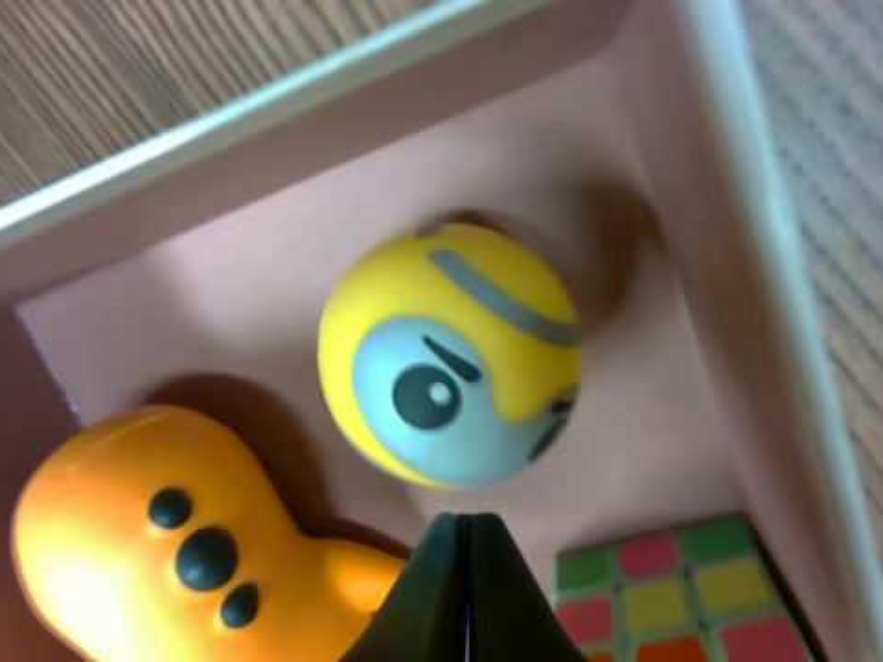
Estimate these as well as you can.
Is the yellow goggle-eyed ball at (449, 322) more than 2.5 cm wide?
yes
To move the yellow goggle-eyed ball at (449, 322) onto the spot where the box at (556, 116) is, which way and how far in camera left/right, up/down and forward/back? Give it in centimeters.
right: 2.6; up: 5.1; forward: 3.7
